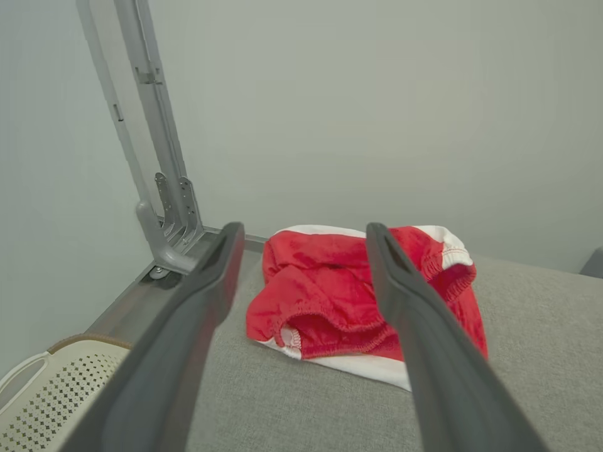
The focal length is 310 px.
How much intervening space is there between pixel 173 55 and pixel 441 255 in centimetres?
66.8

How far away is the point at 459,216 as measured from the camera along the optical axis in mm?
655

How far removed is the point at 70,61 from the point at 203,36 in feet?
0.80

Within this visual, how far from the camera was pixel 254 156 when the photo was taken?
28.27 inches

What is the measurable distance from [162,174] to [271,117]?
35.7 centimetres

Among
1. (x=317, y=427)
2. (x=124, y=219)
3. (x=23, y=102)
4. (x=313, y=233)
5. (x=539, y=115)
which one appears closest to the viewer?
(x=317, y=427)

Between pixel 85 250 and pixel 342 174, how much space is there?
1.787 ft

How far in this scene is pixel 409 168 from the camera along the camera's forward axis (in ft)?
2.06

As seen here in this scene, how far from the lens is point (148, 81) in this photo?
26.02 inches

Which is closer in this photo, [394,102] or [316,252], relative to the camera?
[316,252]

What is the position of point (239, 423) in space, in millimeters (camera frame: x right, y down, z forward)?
(-51, 161, 249)

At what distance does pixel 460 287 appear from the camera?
25.6 centimetres

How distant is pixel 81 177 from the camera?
1.785 ft

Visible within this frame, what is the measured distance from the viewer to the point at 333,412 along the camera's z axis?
0.25m

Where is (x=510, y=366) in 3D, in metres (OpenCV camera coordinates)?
(0.189, 0.128, 0.278)

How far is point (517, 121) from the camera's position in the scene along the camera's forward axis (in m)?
0.52

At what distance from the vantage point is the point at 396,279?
8.2 cm

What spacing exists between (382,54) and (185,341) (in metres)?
0.58

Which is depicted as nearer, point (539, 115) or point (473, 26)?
point (473, 26)

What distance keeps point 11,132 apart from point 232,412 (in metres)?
0.50

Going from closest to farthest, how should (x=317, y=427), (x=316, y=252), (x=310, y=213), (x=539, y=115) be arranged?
(x=317, y=427) < (x=316, y=252) < (x=539, y=115) < (x=310, y=213)

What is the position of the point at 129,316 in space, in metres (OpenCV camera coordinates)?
(-0.390, 0.206, 0.685)

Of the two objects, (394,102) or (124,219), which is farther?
(124,219)
